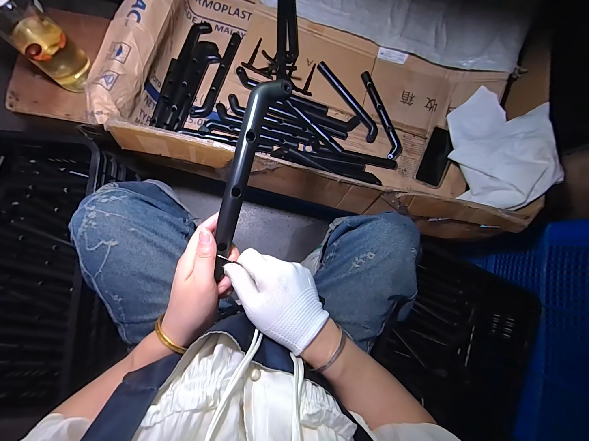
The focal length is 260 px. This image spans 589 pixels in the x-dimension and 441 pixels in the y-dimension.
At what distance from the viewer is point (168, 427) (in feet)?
0.62

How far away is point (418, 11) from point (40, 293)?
1122 millimetres

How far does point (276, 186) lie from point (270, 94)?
0.32 m

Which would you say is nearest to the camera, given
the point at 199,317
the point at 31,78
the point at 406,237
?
the point at 199,317

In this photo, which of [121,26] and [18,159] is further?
[18,159]

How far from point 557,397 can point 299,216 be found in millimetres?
770

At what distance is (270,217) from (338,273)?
0.43 metres

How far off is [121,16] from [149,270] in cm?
51.3

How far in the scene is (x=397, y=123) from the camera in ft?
2.30

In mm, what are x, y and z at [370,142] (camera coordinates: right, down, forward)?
(208, -214, 701)

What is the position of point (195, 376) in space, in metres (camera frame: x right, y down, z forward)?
(-0.085, 0.134, 0.221)

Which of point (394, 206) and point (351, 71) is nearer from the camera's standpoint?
point (394, 206)

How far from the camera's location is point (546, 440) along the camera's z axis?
582 millimetres

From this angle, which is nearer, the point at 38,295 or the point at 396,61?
the point at 38,295

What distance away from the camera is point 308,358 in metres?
0.28

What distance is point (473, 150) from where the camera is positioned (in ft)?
2.06

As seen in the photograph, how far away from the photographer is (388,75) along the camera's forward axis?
702 mm

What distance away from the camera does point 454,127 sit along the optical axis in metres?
0.69

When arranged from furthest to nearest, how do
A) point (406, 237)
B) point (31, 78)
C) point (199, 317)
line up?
point (31, 78)
point (406, 237)
point (199, 317)

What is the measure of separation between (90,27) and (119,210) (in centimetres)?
57.6

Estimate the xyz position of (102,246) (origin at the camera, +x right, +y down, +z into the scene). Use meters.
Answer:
(-0.290, 0.039, 0.387)

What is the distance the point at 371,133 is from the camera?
0.68m

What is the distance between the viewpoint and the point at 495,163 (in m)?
0.59
